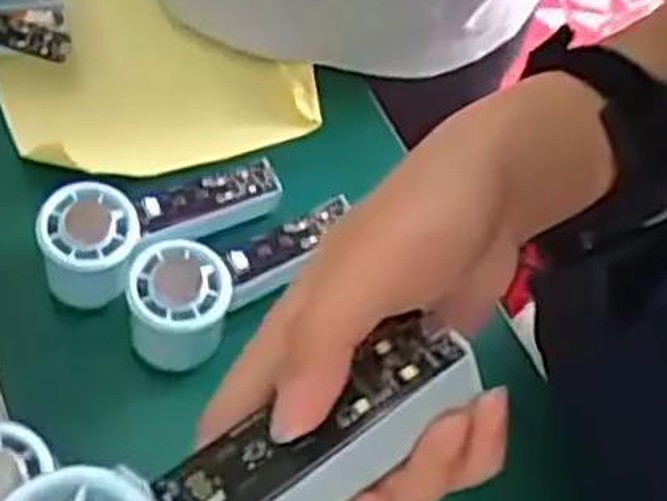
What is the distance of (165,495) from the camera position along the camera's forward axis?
26.7 cm

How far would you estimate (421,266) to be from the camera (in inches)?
11.03

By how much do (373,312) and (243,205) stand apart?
0.33m

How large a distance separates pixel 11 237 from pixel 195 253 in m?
0.24

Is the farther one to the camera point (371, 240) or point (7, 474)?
point (7, 474)

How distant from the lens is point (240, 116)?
26.56 inches

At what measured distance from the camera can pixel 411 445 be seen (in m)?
0.29

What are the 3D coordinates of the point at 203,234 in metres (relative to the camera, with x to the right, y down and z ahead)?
(-0.079, -0.010, 0.593)

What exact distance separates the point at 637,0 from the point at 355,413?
3.294ft

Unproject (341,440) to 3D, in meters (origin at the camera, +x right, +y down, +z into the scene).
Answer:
(0.001, 0.051, 0.271)

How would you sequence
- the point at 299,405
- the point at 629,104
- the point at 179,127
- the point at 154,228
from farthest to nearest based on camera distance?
the point at 179,127 > the point at 154,228 > the point at 629,104 > the point at 299,405

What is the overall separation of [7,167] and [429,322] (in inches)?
19.76

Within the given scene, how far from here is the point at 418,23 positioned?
2.095ft

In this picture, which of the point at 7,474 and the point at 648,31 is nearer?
the point at 648,31

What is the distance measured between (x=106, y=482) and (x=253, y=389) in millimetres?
52

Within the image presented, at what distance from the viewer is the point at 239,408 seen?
0.961 feet

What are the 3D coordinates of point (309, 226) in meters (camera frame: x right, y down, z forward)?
(-0.015, -0.015, 0.590)

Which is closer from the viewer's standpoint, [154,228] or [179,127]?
[154,228]

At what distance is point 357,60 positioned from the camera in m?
0.67

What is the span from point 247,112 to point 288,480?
442 mm

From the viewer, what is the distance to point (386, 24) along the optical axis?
0.64 metres

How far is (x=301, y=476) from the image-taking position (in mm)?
266

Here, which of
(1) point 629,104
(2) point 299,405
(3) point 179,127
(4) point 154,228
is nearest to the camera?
(2) point 299,405
